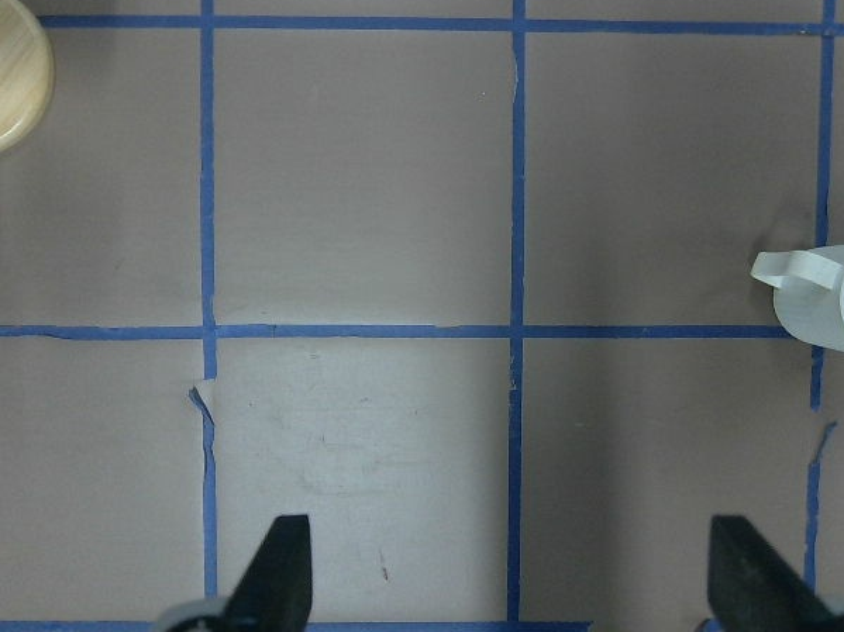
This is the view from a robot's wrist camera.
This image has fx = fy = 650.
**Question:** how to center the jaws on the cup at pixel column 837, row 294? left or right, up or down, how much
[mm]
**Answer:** 233 right; 29 up

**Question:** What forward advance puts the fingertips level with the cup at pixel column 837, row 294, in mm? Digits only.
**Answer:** 269

